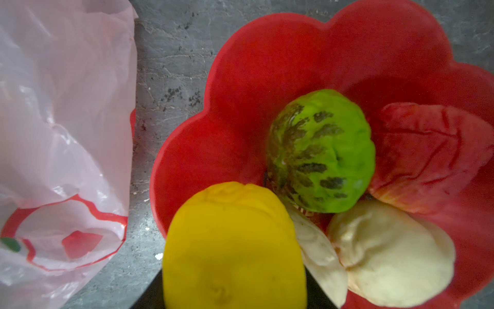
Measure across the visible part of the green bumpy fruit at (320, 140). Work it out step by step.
True size: about 6.9 cm
Opposite edges: (320, 90), (320, 212)
Apparent size = 212 - 90 = 122 px
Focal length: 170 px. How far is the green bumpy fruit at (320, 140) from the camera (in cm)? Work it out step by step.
Distance = focal length * true size / apparent size = 170 * 6.9 / 122 = 9.6 cm
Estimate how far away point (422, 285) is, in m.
0.106
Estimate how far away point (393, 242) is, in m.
0.109
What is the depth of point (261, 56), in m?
0.113
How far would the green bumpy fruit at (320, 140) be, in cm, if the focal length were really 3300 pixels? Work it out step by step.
Distance = focal length * true size / apparent size = 3300 * 6.9 / 122 = 186.6 cm
